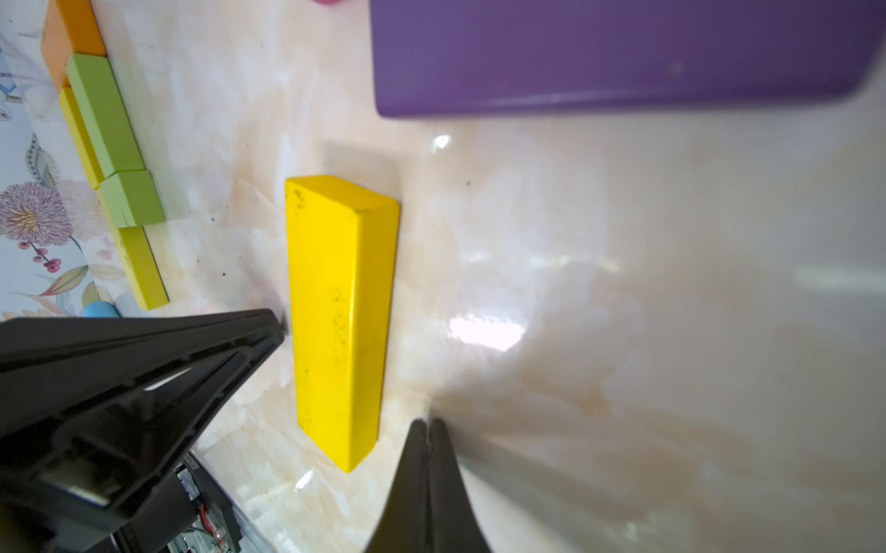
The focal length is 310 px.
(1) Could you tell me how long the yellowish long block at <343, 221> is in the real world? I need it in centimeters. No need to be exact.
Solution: 9 cm, roughly.
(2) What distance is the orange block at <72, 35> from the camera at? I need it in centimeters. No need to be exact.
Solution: I'd estimate 17 cm.
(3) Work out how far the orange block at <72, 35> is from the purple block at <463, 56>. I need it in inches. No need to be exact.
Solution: That's roughly 10 in.
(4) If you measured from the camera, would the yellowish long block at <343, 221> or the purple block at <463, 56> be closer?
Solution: Should be the purple block.
